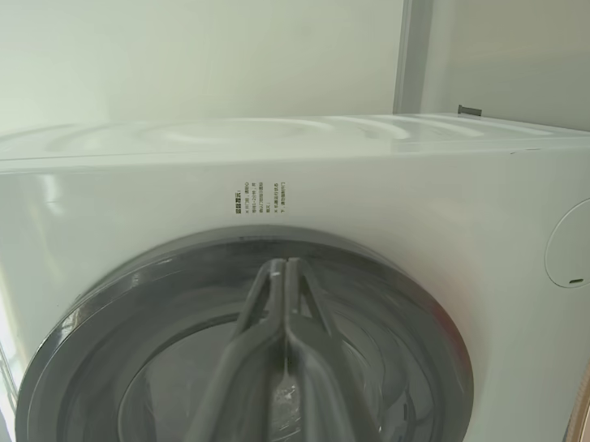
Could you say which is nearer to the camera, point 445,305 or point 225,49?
point 445,305

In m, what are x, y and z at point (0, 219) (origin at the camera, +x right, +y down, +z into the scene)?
(-0.265, -0.001, 0.363)

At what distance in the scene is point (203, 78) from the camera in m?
0.945

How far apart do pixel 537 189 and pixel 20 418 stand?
0.594m

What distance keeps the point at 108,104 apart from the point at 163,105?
120 mm

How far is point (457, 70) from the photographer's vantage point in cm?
90.9

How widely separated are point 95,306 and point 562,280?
51.4 cm

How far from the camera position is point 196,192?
1.237 feet

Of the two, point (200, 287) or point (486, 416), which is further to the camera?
point (486, 416)

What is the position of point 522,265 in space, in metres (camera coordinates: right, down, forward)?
(0.261, 0.051, 0.451)

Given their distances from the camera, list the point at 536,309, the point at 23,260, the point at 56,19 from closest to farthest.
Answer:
the point at 23,260 < the point at 536,309 < the point at 56,19

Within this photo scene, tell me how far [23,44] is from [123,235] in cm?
74.7

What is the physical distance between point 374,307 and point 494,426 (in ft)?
0.952

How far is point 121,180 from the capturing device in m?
0.367

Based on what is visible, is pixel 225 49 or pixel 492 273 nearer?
pixel 492 273

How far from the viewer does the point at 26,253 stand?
14.65 inches

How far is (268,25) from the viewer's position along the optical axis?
930mm

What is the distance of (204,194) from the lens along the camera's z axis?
379 millimetres

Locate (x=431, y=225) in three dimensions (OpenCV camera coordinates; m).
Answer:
(0.144, 0.005, 0.421)

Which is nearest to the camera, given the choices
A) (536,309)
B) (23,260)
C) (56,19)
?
(23,260)

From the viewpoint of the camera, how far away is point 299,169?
0.385m

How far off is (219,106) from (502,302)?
2.470 ft

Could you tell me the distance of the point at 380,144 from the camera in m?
0.445
